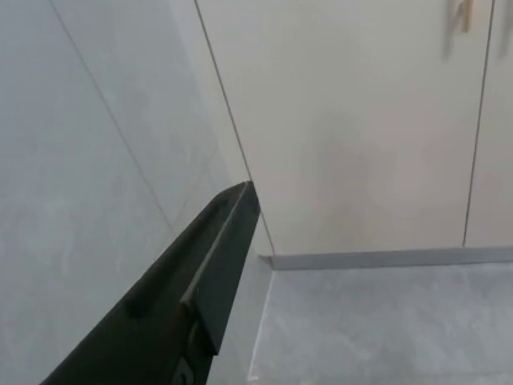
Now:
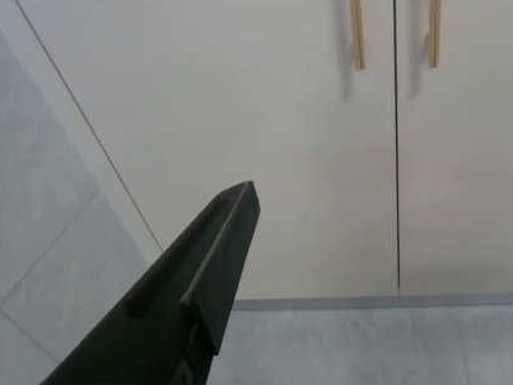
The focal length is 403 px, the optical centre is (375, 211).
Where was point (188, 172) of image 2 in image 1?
[298, 126]
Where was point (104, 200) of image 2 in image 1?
[220, 153]
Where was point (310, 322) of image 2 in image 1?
[376, 277]
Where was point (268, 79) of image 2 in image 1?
[383, 40]
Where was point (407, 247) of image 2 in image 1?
[477, 199]
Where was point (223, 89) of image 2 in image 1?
[344, 49]
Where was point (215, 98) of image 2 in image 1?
[335, 57]
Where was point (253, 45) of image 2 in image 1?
[376, 10]
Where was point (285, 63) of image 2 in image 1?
[400, 26]
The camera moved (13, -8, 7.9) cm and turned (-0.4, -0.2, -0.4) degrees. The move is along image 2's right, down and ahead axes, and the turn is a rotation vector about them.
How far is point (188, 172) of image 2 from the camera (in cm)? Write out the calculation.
Same point in image 1: (298, 126)
Lens distortion: small
Corrected for the turn = (298, 126) rotated by (0.4, 0.2, 0.4) degrees = (300, 123)
Parallax in x = 300 − 188 = 112 px
Pixels from centre = 300 − 375 = -75 px
Depth = (focal length × move right − pixels from centre × move ahead) ÷ parallax = (403 × 13 − (-75) × 7.9) ÷ 112 = (5239 − (-592.5)) ÷ 112 = 5831.5 ÷ 112 = 52.1 cm
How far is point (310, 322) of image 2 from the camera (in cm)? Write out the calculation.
Same point in image 1: (376, 277)
Lens distortion: small
Corrected for the turn = (376, 277) rotated by (0.4, 0.2, 0.4) degrees = (377, 274)
Parallax in x = 377 − 310 = 67 px
Pixels from centre = 377 − 375 = 2 px
Depth = (focal length × move right − pixels from centre × move ahead) ÷ parallax = (403 × 13 − 2 × 7.9) ÷ 67 = (5239 − 15.8) ÷ 67 = 5223.2 ÷ 67 = 78.0 cm
